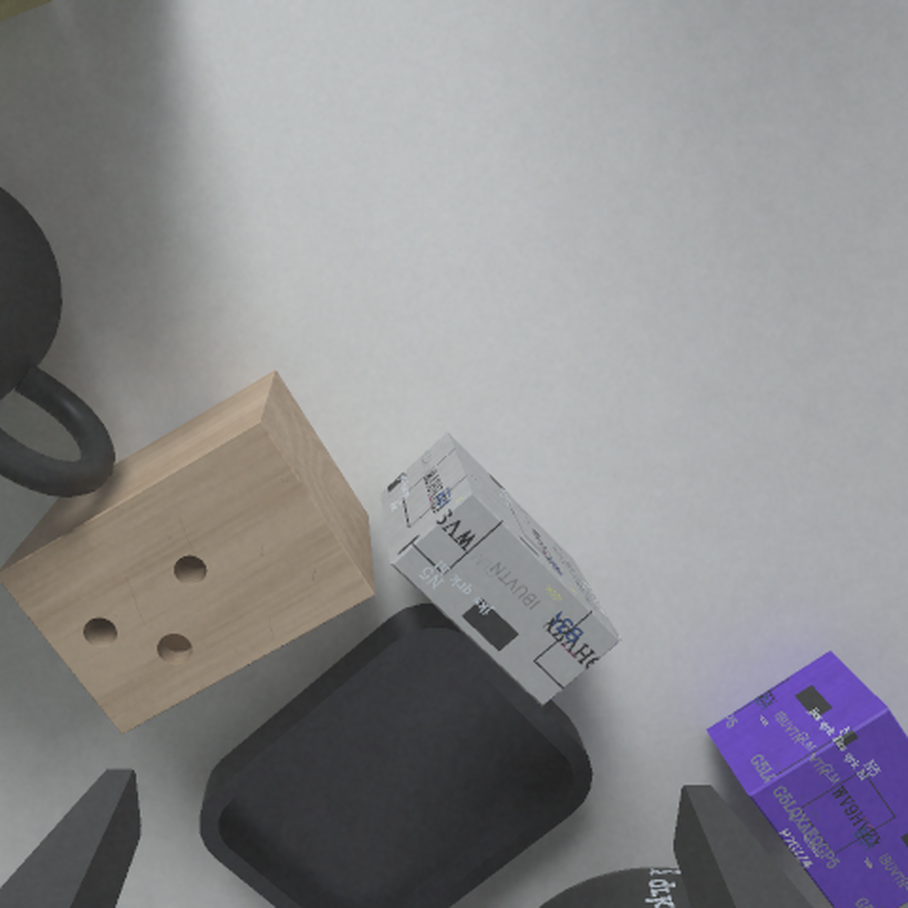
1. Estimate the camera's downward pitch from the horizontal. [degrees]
71 deg
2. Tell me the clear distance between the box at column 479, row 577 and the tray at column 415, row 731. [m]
0.011m
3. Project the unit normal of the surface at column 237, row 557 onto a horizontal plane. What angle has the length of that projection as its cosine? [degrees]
90 deg
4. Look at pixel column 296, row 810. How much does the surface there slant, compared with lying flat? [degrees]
0 deg
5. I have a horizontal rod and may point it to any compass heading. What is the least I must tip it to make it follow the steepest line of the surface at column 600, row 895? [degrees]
70 deg
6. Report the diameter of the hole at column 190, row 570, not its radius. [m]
0.009m
